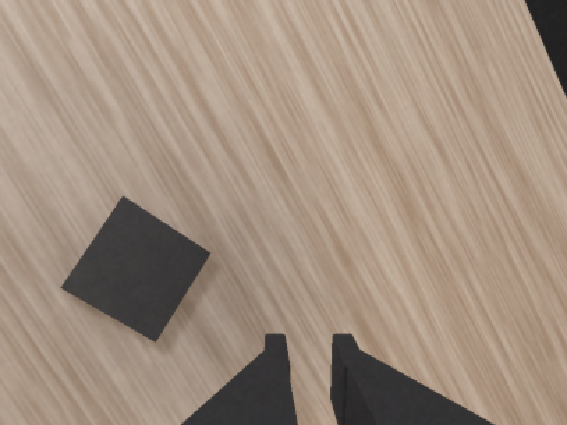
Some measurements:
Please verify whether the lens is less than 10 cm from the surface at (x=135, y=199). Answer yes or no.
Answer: no
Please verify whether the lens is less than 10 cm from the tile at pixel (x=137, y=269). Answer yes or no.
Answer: no
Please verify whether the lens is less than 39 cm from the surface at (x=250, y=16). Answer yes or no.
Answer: yes
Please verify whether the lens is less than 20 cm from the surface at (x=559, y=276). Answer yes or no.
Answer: no
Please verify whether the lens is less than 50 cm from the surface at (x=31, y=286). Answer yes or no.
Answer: yes
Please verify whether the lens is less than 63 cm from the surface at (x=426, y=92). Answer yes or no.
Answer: yes
